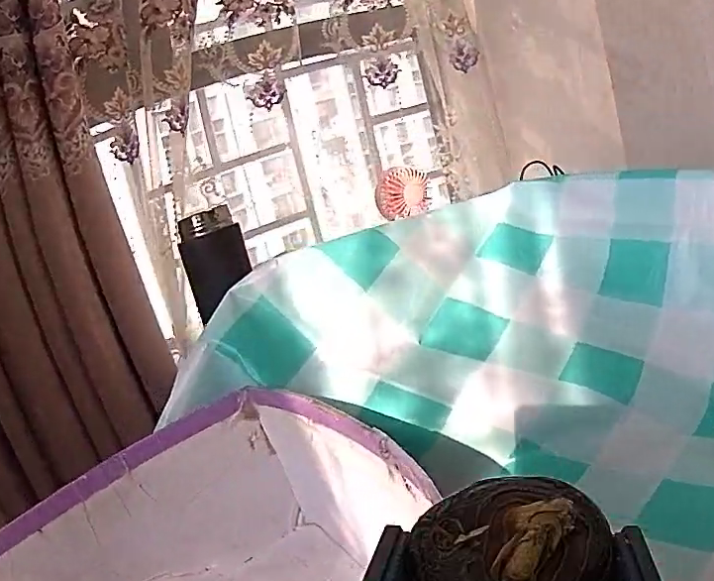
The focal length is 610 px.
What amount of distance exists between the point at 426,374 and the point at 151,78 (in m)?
0.837

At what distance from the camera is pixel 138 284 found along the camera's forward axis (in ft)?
2.884

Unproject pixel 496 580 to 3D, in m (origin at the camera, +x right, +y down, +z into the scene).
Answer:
(0.023, 0.051, 0.097)

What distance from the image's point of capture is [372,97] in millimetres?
1240

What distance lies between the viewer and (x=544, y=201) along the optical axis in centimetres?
56.3

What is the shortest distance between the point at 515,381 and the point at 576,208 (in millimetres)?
200

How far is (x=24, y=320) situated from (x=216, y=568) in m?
0.574

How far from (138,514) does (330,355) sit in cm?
18.1

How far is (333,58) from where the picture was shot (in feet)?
3.945

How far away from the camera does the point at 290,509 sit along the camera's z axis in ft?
1.411

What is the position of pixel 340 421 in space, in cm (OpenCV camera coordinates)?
(-1.0, 6.9, 32.3)

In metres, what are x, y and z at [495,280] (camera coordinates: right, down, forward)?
(0.119, -0.010, 0.520)

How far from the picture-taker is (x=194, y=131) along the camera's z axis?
110.2cm

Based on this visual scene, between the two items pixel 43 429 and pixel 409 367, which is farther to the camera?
pixel 43 429

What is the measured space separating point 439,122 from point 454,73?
13.0 cm

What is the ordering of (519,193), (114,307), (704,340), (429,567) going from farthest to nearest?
1. (114,307)
2. (519,193)
3. (704,340)
4. (429,567)

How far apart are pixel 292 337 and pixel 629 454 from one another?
25.7cm

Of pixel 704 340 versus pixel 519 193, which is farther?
pixel 519 193

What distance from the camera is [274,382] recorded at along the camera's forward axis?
43.0cm

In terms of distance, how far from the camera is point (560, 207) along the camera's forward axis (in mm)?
549

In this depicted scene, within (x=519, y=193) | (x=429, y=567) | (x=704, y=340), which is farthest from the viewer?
(x=519, y=193)

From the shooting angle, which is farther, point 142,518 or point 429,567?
point 142,518

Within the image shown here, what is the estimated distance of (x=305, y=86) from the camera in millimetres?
1196
